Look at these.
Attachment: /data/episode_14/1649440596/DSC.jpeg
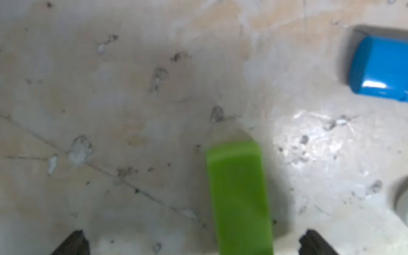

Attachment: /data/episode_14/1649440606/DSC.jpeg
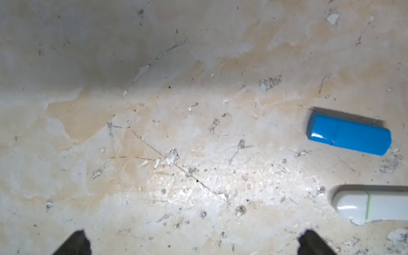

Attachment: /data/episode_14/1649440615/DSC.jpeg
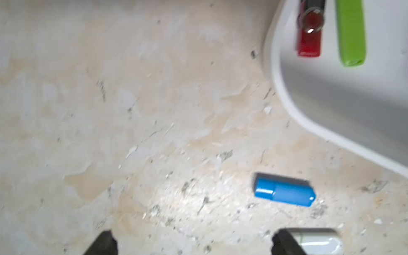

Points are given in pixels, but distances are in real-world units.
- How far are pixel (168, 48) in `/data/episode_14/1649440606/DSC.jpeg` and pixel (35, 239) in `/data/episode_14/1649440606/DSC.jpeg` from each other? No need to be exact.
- 149 millimetres
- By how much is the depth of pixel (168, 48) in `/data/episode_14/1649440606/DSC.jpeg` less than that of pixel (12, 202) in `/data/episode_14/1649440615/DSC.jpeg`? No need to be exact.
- 90 millimetres
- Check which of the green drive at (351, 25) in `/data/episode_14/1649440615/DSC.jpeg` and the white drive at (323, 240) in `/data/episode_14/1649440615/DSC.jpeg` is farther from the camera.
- the white drive
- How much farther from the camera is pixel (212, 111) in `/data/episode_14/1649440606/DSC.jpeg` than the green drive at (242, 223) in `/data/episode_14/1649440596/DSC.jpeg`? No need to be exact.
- 89 millimetres
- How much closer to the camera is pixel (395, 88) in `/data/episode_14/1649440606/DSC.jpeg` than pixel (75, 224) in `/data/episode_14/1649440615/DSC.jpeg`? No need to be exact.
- 86 millimetres
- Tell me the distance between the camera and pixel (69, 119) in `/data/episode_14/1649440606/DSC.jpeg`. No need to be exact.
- 179 millimetres
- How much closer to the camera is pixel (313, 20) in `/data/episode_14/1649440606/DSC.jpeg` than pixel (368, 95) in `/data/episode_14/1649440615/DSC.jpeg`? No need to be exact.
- 73 millimetres
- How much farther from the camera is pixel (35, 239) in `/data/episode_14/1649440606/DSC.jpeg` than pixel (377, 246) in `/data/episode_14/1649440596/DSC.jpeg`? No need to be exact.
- 88 millimetres
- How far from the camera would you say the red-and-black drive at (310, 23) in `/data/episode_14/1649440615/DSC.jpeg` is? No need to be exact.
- 215 millimetres
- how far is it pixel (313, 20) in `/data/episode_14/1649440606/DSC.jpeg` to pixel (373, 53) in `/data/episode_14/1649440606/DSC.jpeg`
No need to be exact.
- 44 millimetres
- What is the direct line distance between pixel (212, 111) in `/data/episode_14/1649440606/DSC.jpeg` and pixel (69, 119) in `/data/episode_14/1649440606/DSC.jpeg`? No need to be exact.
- 90 millimetres
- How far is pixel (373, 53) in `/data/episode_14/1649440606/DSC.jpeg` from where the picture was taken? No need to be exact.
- 173 millimetres
